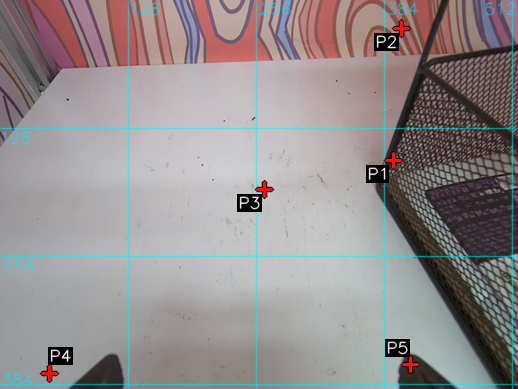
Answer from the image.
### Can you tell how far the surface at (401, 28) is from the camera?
39.6 cm

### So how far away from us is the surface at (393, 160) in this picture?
20.9 cm

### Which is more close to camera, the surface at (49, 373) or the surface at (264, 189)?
The surface at (49, 373)

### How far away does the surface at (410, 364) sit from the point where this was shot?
8.7 cm

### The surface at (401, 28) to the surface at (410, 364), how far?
42.7 cm

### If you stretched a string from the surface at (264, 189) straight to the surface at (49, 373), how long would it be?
17.8 cm

